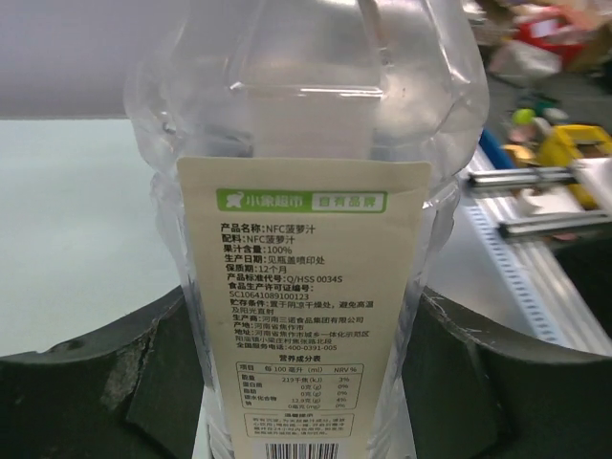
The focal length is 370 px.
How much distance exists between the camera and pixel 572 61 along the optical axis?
322.4 centimetres

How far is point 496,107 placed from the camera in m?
2.629

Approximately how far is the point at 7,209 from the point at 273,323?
605 mm

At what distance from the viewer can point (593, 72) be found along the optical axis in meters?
3.360

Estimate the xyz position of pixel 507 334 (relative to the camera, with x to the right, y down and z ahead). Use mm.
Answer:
(44, 23, 83)

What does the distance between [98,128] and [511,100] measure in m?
2.905

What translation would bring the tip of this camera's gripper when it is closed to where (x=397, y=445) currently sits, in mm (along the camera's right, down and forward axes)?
(109, 242, 303)

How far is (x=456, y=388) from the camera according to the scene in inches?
3.27

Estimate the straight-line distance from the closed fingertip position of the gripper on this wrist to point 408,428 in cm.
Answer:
40.9

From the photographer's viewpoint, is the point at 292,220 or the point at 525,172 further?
the point at 525,172

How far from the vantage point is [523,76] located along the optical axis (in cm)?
285.0

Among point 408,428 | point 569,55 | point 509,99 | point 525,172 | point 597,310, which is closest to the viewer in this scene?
point 408,428

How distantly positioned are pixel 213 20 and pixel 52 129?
704 mm

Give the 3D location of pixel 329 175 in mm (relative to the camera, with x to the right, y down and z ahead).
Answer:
(4, -12, 79)

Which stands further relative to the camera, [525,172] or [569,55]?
[569,55]

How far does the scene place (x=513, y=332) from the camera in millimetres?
84

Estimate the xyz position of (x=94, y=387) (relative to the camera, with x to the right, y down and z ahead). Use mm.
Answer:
(-37, 27, 64)

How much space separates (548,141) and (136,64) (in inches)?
92.32

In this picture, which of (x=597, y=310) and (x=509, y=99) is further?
(x=509, y=99)

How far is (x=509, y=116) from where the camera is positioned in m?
2.596

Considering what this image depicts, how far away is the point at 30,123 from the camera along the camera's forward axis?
2.067 feet

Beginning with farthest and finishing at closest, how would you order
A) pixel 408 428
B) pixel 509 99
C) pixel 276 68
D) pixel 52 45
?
pixel 509 99 > pixel 52 45 > pixel 408 428 > pixel 276 68

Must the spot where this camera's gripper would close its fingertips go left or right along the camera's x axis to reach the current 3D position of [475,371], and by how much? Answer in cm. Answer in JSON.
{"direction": "right", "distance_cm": 3.5}

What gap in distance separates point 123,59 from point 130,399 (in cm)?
73.4

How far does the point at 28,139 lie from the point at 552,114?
9.710ft

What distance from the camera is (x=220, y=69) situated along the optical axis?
0.079 meters

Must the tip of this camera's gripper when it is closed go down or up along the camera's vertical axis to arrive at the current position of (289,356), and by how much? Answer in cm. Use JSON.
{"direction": "down", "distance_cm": 1.8}
